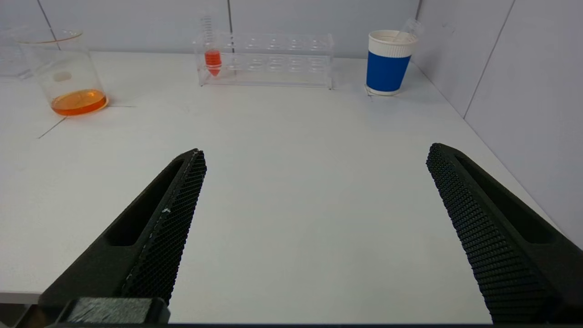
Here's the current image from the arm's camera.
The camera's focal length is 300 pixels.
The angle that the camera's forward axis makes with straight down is 52 degrees.
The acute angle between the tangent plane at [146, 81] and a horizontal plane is 0 degrees.
